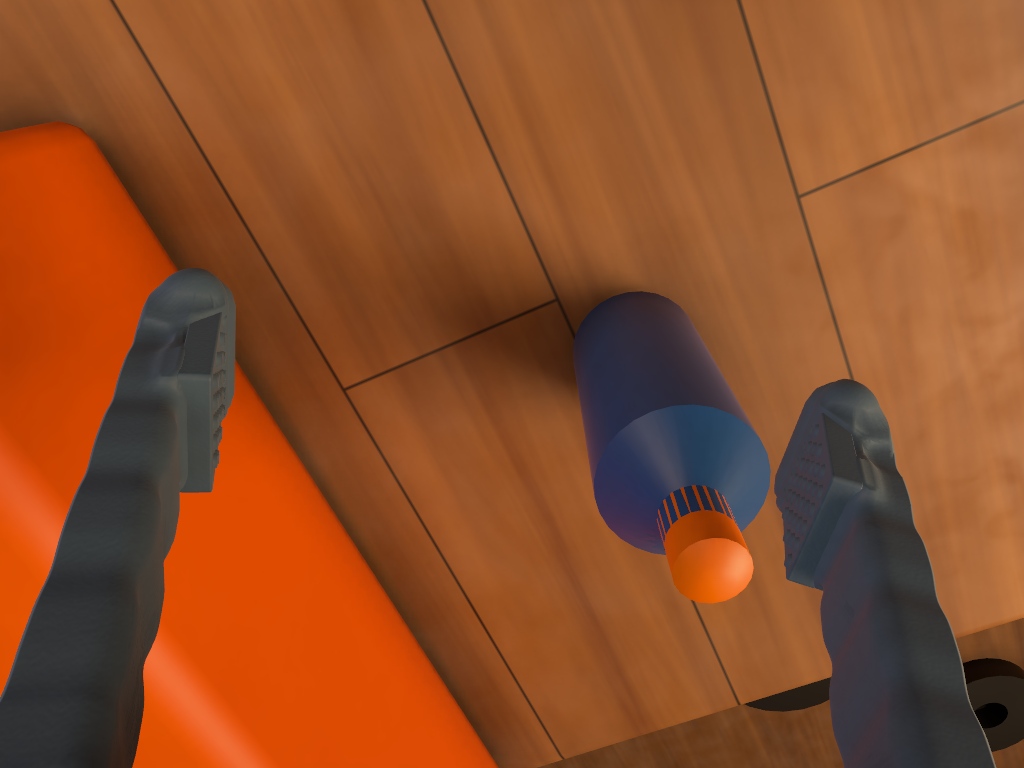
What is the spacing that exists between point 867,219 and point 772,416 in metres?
0.089

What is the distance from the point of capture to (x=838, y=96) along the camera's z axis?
0.931 feet

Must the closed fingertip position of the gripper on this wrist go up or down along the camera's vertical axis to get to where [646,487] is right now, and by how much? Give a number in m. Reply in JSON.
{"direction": "down", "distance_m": 0.028}

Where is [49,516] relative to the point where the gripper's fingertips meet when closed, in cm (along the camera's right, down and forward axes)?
(-12.2, 3.4, 2.6)

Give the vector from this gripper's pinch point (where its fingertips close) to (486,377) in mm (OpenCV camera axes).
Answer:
(-13, -3, 155)

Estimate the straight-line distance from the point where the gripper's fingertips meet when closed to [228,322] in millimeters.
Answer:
64

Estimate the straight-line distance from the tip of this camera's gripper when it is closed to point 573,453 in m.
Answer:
0.174

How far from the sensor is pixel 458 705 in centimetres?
40.1

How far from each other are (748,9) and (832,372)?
148 mm

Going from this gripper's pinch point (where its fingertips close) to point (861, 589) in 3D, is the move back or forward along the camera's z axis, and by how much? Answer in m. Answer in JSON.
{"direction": "back", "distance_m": 0.053}

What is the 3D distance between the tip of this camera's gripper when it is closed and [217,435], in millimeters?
66

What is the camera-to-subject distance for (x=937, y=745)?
0.302ft

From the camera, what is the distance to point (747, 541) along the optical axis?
36.5 centimetres

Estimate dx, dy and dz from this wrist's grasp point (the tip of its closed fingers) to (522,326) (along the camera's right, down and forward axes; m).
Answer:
(0.003, -0.024, 0.145)

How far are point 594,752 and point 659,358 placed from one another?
1.365 metres

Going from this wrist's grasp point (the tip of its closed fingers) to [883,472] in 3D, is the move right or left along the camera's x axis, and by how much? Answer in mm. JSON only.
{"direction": "right", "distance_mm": 69}

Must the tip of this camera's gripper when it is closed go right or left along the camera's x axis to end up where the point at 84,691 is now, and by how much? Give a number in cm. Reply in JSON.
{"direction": "left", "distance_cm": 4.5}

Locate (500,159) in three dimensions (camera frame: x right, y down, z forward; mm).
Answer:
(-4, -85, 294)

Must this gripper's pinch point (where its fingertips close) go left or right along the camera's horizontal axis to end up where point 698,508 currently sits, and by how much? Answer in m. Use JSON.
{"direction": "right", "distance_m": 0.046}

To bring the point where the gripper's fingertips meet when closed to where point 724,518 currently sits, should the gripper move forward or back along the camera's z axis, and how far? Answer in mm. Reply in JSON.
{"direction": "forward", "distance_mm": 21}
